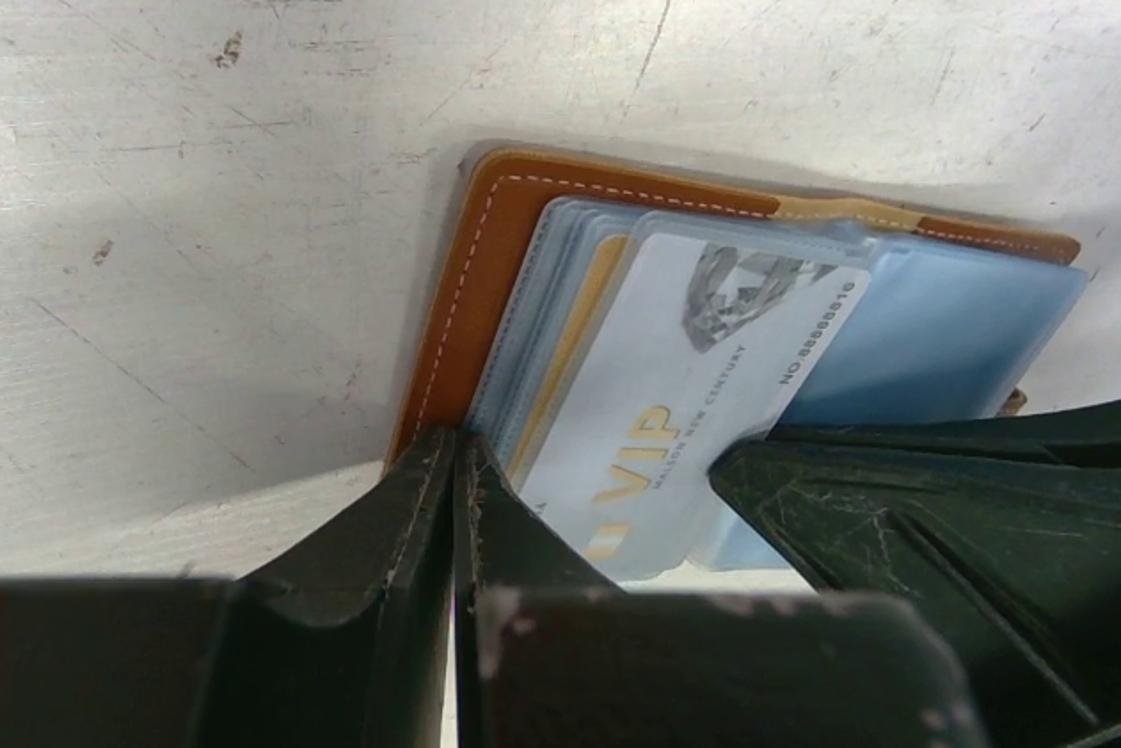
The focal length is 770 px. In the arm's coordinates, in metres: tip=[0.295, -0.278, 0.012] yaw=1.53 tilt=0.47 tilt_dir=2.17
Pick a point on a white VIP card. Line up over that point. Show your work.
White VIP card: at (732, 294)
Spot straight below the gripper: (445, 427)
Gap right in the image ≈ 0.050 m
Gap up in the image ≈ 0.029 m
Image right, in the arm's axes = (cos(yaw), sin(yaw)) = (cos(1.53), sin(1.53)) = (0.041, 0.999)
Image up, in the arm's axes = (-sin(yaw), cos(yaw)) = (-0.999, 0.041)
Move = gap right × image right + gap up × image up = 0.050 × (0.041, 0.999) + 0.029 × (-0.999, 0.041) = (-0.027, 0.051) m
Goal = tip + move = (0.295, -0.278) + (-0.027, 0.051) = (0.268, -0.227) m
Distance to move = √((-0.027)² + 0.051²) = 0.058 m
Lined up to begin with (within 0.02 m)? 0.058 ≥ 0.02, so no
